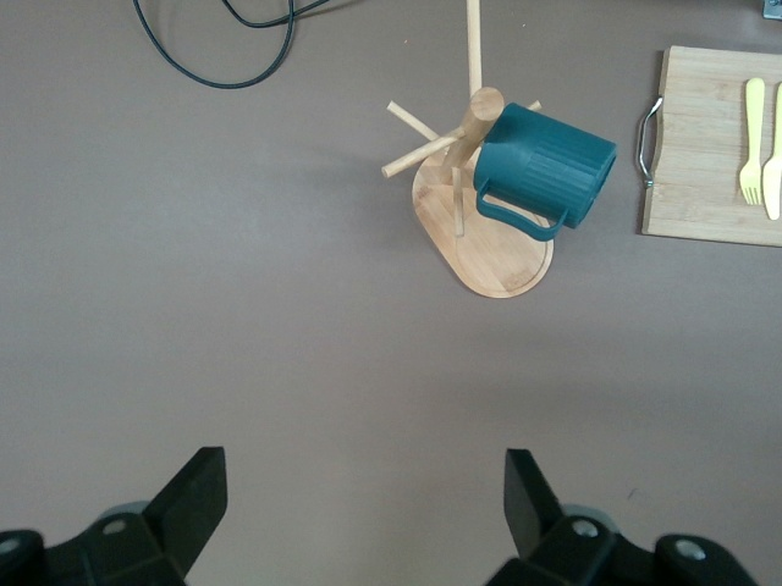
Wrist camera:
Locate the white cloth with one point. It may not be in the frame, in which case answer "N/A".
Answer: N/A
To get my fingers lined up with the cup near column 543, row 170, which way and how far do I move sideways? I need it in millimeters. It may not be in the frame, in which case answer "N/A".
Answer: To be in line with the cup near column 543, row 170, the fingertips should slide 127 mm to the right.
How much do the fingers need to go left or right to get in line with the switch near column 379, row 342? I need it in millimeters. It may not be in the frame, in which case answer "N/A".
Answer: N/A
